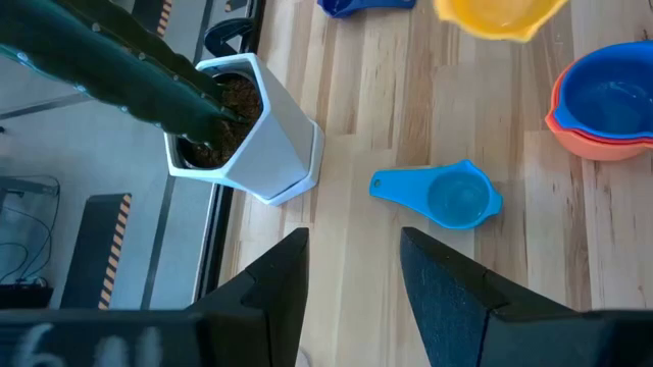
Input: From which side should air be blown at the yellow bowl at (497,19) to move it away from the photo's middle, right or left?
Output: left
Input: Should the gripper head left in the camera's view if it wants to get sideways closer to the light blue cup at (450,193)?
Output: no
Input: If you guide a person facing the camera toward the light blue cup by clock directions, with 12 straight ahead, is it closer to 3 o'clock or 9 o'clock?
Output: 9 o'clock
